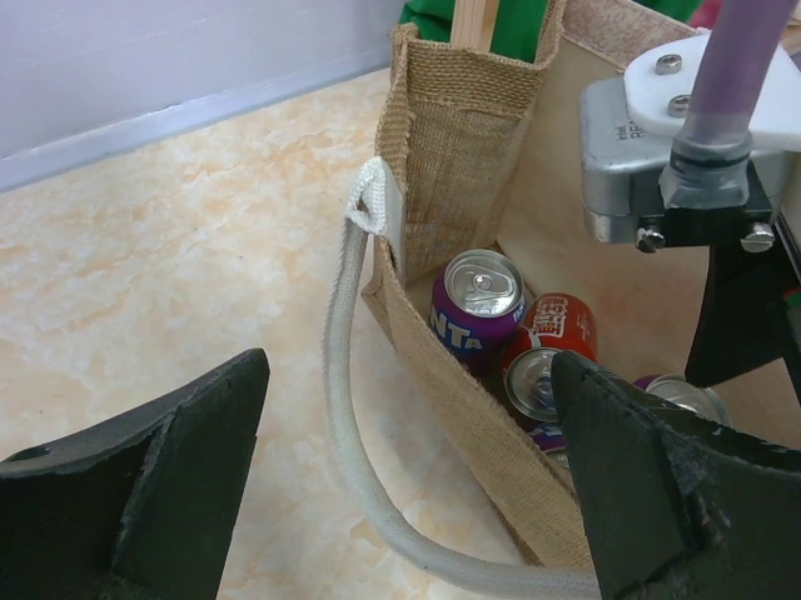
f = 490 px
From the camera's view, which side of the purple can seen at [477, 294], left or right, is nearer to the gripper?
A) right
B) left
B)
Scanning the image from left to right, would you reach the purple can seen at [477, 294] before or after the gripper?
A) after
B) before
A)
